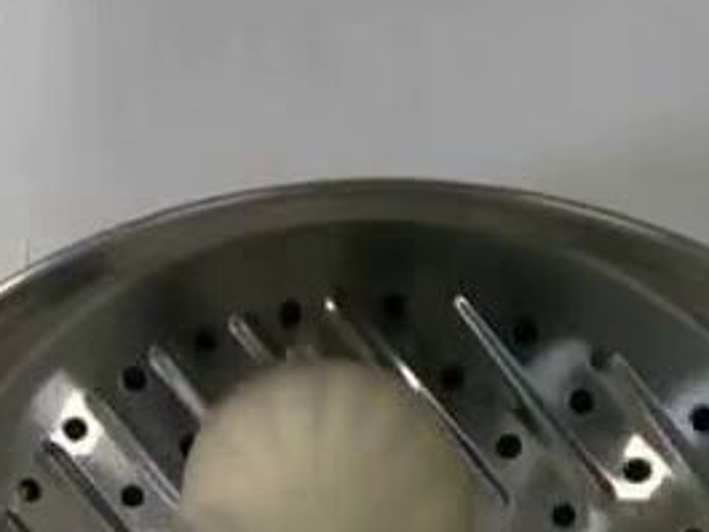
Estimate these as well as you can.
**Quick one: the point at (x=651, y=233) or the point at (x=418, y=233), which is farther out from the camera?**
The point at (x=418, y=233).

**Distance between the point at (x=466, y=405) and the point at (x=651, y=233) please**
9.2 cm.

**Determine the distance from the point at (x=153, y=300) to the point at (x=180, y=311).**
0.8 cm.

**Report the depth value at the point at (x=466, y=405).**
24.2 cm.

